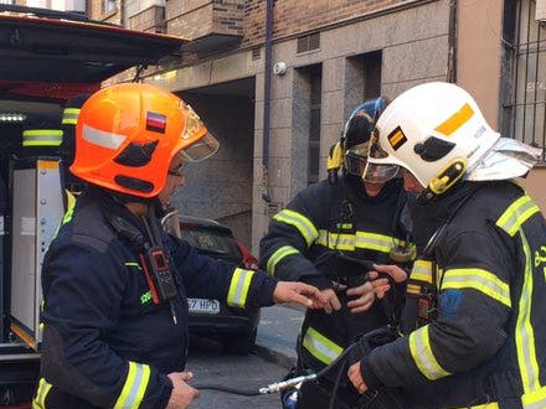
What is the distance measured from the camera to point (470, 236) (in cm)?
260

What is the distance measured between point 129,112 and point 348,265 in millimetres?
1383

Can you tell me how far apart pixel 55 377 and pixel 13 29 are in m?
1.57

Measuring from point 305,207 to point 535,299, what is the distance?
1326 mm

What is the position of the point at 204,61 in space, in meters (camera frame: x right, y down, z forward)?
(-1.23, -2.56, 17.79)

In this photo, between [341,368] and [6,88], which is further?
[6,88]

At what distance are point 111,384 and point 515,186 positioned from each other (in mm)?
1241

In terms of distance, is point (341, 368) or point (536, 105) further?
point (536, 105)

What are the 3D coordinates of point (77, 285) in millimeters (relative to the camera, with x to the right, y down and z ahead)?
(-508, 212, 2554)

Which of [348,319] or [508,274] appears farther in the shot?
[348,319]

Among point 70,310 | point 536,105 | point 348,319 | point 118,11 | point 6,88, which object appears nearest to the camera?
point 70,310

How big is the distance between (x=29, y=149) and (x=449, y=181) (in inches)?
83.2

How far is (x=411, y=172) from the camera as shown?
9.24 ft

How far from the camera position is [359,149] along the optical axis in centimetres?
361

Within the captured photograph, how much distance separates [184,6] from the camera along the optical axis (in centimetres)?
1669

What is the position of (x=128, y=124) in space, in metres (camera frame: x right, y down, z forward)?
(-0.39, -0.21, 2.67)

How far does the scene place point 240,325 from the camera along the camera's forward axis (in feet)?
30.1

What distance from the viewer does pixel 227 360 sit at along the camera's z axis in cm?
929

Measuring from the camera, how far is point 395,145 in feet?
9.30

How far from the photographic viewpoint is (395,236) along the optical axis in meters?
3.73

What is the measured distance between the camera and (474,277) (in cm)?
255

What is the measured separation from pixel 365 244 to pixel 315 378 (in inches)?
30.7

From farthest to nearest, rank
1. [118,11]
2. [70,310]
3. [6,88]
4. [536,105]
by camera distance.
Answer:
[118,11]
[536,105]
[6,88]
[70,310]
